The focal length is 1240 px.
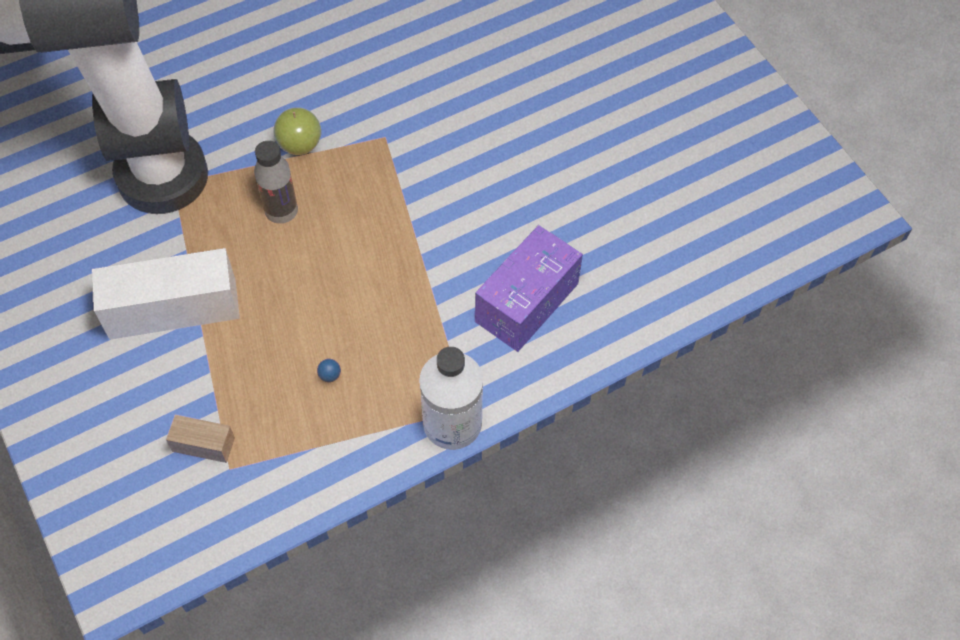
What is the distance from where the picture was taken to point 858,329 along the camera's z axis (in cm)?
226.6

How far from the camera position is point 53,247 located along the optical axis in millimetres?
1562

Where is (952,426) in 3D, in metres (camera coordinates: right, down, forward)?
(0.828, 0.187, 2.174)

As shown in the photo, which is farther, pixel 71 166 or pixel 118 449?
pixel 71 166

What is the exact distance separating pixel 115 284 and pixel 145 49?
42.8cm

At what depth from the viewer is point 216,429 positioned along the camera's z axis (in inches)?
55.31

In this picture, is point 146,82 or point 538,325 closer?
point 146,82

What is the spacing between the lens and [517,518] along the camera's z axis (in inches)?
82.16

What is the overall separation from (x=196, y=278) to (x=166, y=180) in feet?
0.585

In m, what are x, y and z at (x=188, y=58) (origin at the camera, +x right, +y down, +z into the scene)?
(-0.402, -0.361, 1.712)

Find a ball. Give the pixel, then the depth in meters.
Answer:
(328, 370), 1.451 meters

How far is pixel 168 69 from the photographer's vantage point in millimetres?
1703

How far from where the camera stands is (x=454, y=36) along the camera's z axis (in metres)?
1.735

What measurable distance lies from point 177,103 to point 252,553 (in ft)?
1.777

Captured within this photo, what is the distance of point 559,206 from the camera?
159.7 cm

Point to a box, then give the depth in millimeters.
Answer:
[527, 288], 1454 millimeters

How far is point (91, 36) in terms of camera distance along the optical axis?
1219 millimetres

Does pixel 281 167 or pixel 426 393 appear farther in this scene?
pixel 281 167

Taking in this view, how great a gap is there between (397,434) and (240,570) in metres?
0.233
